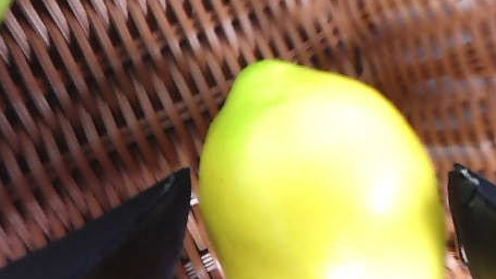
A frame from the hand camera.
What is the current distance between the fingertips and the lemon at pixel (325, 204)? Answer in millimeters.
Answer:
29 mm
